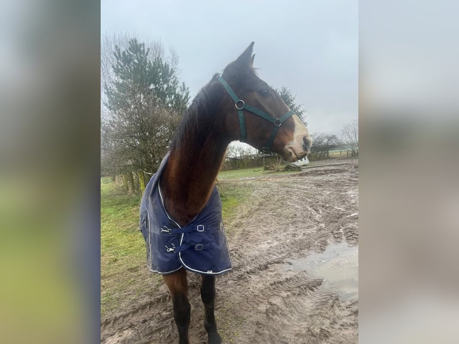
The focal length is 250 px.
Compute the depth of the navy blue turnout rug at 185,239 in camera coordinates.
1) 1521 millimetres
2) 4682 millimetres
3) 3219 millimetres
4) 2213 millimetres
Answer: 1
